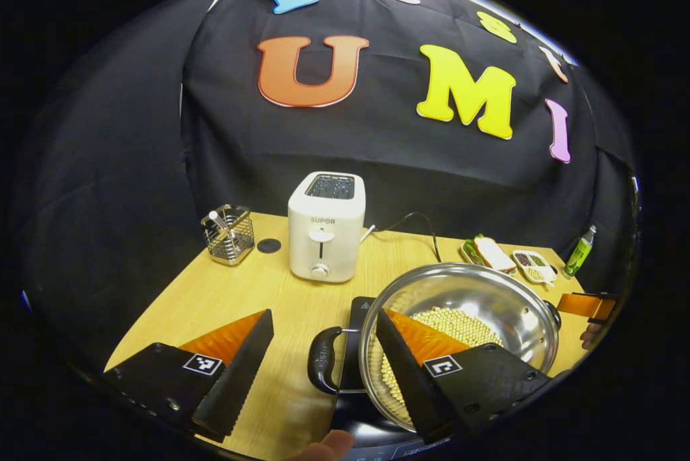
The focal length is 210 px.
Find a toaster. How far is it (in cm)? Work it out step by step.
Position in the image: (329, 197)
Endpoints: (289, 223), (361, 229)
Size in the image = sqrt((361 - 289)^2 + (229 - 223)^2) = 72 px
Actual size ≈ 11.1 cm
Depth = focal length * actual size / size in the image = 210 * 11.1 / 72 = 32.4 cm
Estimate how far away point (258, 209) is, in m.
0.68
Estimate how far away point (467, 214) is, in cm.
62.6
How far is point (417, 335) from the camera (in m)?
0.11
